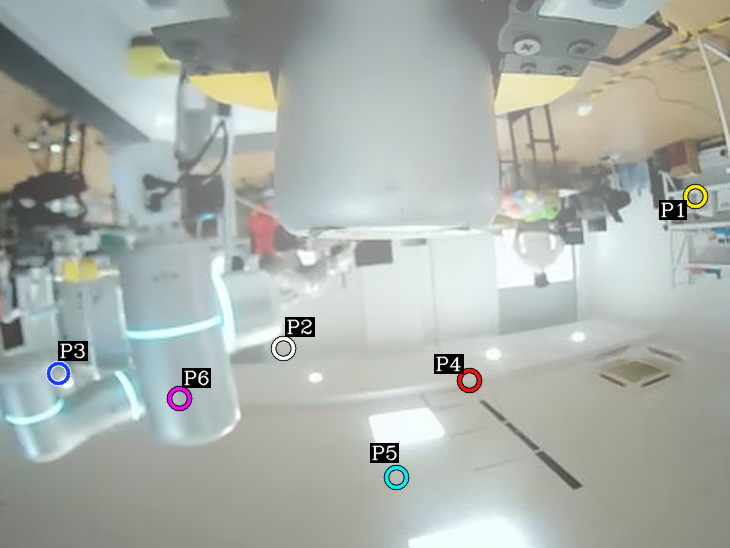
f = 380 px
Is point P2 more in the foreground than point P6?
No.
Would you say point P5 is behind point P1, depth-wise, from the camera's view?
No.
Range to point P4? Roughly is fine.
Its depth is about 4.0 meters.
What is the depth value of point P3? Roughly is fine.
It's 3.8 meters away.
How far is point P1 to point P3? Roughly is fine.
approx 8.4 meters
